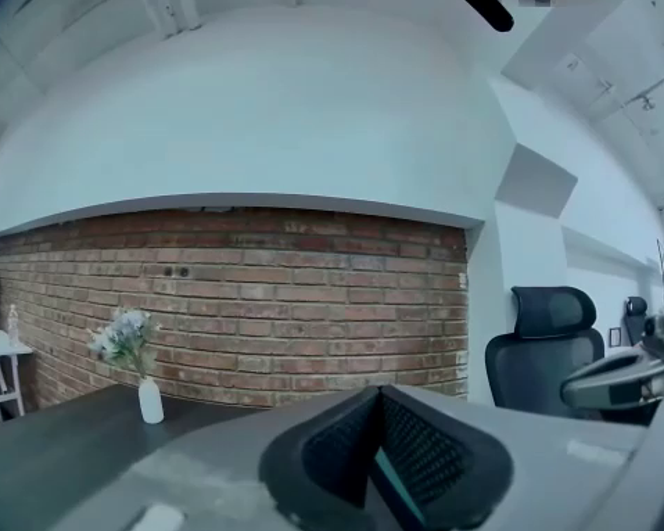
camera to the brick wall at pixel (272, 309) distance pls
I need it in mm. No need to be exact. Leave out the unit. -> 676
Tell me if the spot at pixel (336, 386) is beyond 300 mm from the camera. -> Yes
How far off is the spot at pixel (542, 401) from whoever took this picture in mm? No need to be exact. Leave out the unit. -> 344
